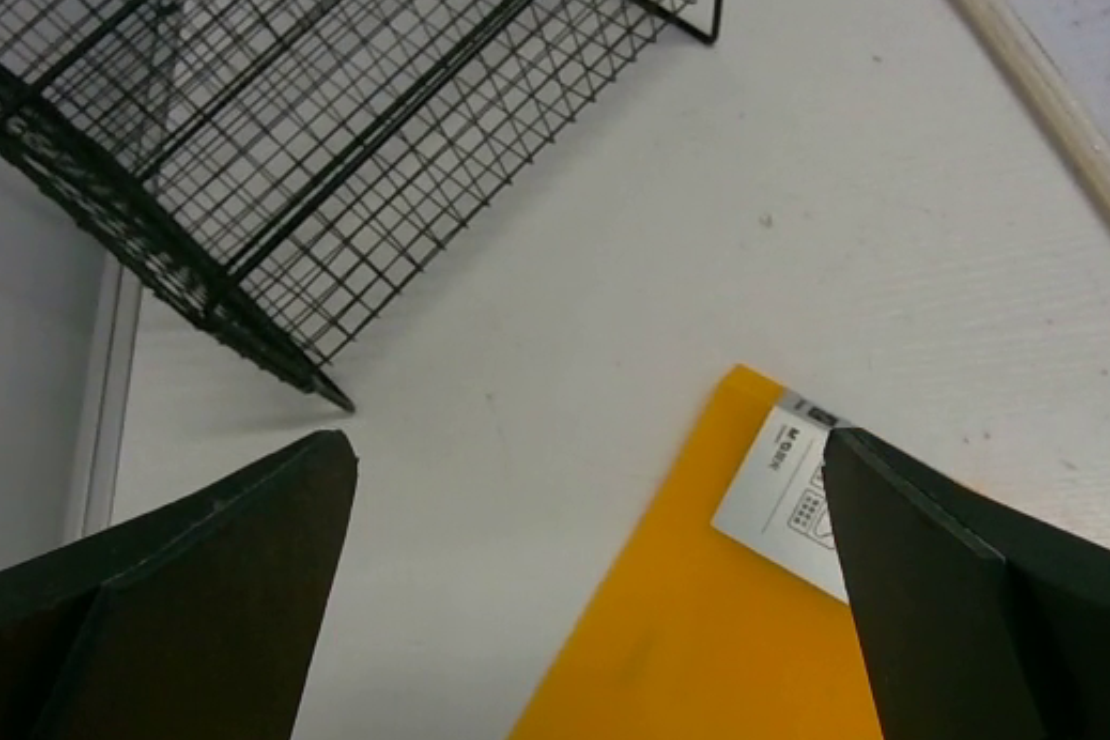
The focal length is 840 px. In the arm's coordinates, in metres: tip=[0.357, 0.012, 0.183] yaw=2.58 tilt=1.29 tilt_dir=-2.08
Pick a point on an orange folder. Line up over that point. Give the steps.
Orange folder: pixel (700, 717)
Spot straight below the gripper: (682, 581)
Gap right in the image ≈ 0.004 m
Gap up in the image ≈ -0.048 m
Image right, in the arm's axes = (cos(yaw), sin(yaw)) = (cos(2.58), sin(2.58)) = (-0.846, 0.533)
Image up, in the arm's axes = (-sin(yaw), cos(yaw)) = (-0.533, -0.846)
Move = gap right × image right + gap up × image up = 0.004 × (-0.846, 0.533) + (-0.048) × (-0.533, -0.846) = (0.022, 0.043) m
New position = tip + move = (0.357, 0.012) + (0.022, 0.043) = (0.379, 0.055) m
Length of the move = √(0.022² + 0.043²) = 0.048 m
Lined up already (within 0.02 m)? 0.048 ≥ 0.02, so no
